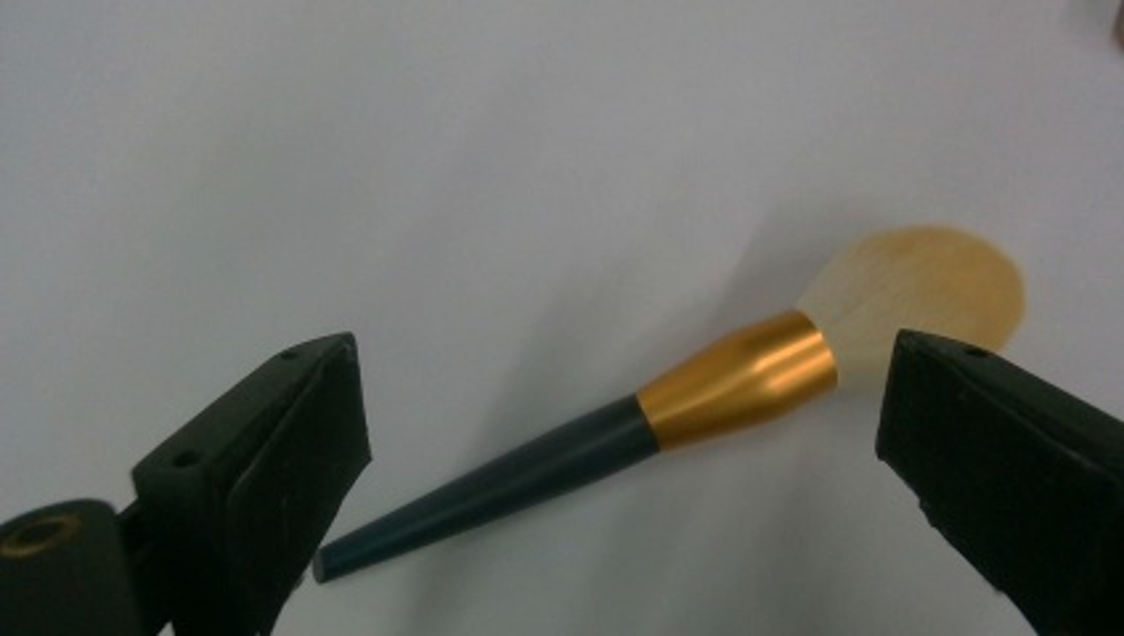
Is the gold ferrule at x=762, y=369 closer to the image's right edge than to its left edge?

yes

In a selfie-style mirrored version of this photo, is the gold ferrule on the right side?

no

